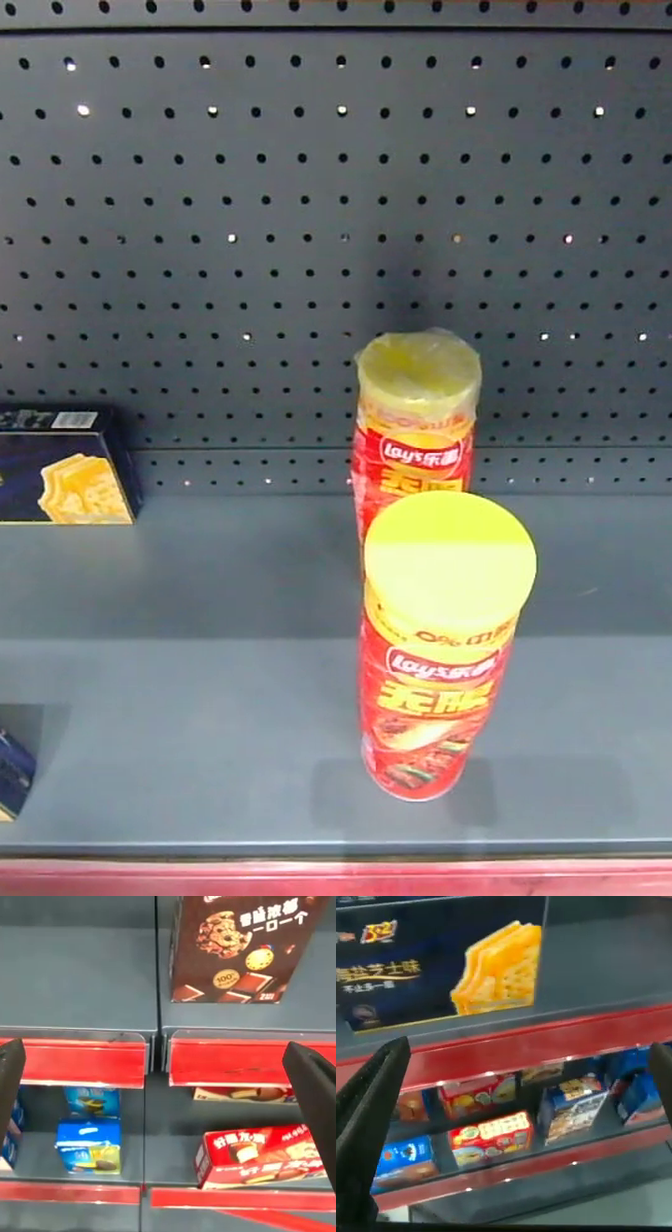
The camera is separated from the brown cookie box at pixel (x=252, y=939) by 22.3 cm.
Looking through the camera, the spot at pixel (x=168, y=917) is about 33.6 cm away.
Of the two, the spot at pixel (x=127, y=937) and the spot at pixel (x=193, y=956), the farther is the spot at pixel (x=127, y=937).
Measured from the camera, the spot at pixel (x=184, y=1052) is 25.3 cm away.
With the spot at pixel (x=74, y=939) set to zero depth, the spot at pixel (x=125, y=1199) sits at 27.7 cm.
Straight-line distance, the brown cookie box at pixel (x=252, y=939) to the spot at pixel (x=74, y=939): 17.0 cm.
The 3D distance between the spot at pixel (x=310, y=992) and the spot at pixel (x=125, y=1199) comes to 46.2 cm.
Straight-line distance, the spot at pixel (x=168, y=917) to the spot at pixel (x=127, y=937): 5.2 cm.
